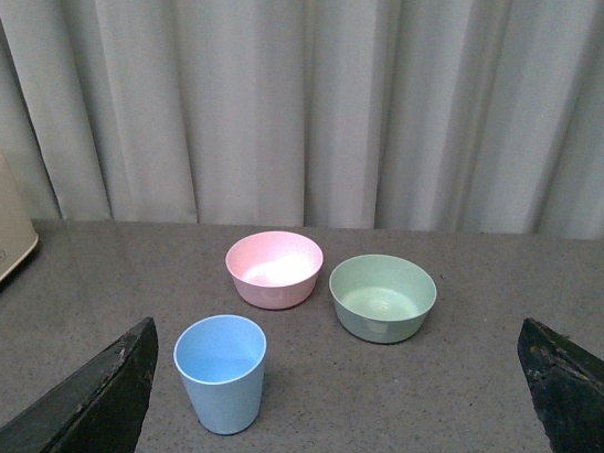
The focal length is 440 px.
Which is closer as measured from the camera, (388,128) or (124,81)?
(124,81)

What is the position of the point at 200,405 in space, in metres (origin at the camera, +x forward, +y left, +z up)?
(0.357, 0.084, -0.147)

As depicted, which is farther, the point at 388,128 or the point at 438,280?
the point at 388,128

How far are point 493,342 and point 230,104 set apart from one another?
0.449 meters

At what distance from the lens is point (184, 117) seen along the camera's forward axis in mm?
639

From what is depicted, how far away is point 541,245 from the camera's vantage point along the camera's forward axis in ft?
2.178

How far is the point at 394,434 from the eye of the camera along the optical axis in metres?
0.386

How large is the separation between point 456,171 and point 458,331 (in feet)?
0.932

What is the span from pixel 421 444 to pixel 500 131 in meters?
0.473

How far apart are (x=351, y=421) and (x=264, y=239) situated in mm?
276

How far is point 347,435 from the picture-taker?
1.264 feet

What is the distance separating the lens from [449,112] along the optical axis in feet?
2.024

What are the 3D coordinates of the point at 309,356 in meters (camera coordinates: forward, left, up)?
(0.466, -0.008, -0.139)

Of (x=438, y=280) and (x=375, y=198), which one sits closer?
(x=438, y=280)

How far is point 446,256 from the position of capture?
2.097 ft

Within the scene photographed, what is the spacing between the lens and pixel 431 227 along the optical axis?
0.713 m

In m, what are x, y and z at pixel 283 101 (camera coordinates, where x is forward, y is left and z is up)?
(0.604, 0.026, 0.171)

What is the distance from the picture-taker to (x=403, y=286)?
1.761 feet

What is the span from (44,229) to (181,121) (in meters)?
0.293

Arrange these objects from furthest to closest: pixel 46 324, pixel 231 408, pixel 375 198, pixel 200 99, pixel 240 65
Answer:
pixel 375 198, pixel 200 99, pixel 240 65, pixel 46 324, pixel 231 408

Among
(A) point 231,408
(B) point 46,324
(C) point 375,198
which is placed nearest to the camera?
(A) point 231,408

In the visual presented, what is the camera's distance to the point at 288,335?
1.616 feet

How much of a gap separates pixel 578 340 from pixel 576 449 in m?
0.490
